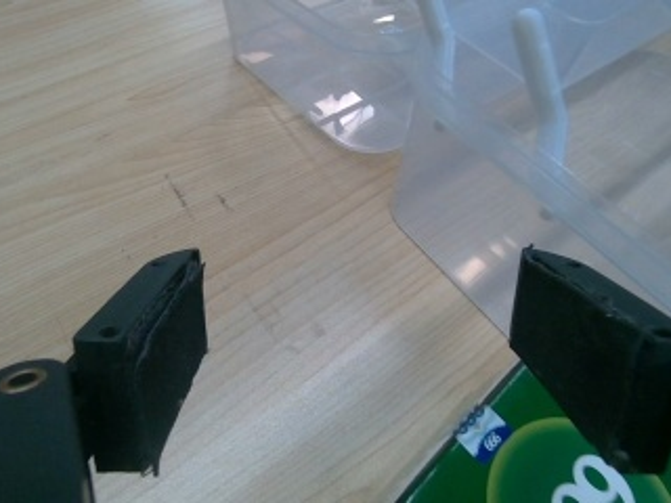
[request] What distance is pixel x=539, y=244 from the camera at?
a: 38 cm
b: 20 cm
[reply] b: 20 cm
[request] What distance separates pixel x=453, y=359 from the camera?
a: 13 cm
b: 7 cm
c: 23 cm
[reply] c: 23 cm
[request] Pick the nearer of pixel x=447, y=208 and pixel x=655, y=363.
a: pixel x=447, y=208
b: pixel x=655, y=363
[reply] b: pixel x=655, y=363
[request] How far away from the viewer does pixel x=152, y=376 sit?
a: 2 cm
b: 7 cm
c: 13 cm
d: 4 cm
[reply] b: 7 cm
